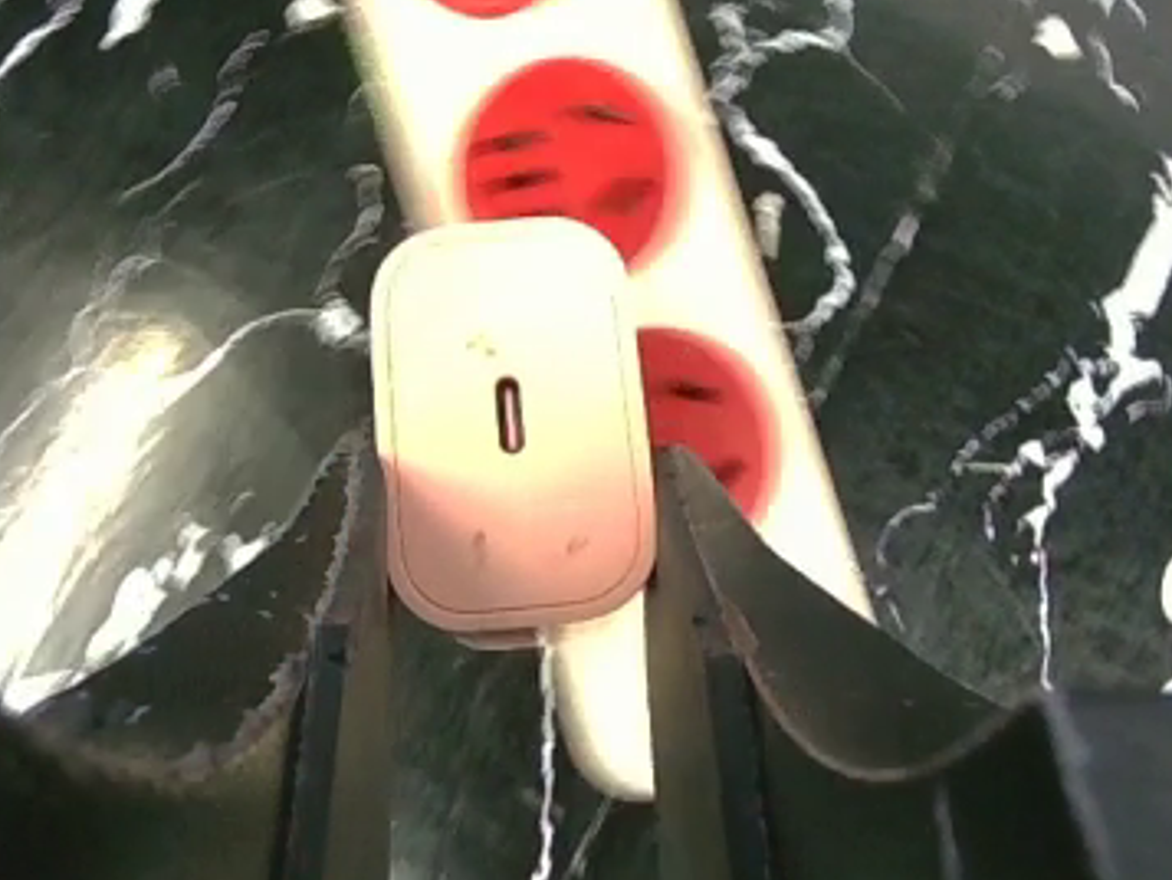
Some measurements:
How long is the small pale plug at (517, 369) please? ~4.1 cm.
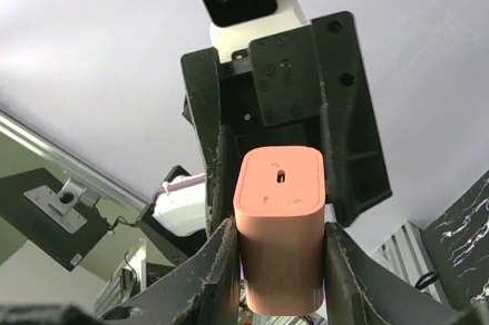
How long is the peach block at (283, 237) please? ~5.7 cm.
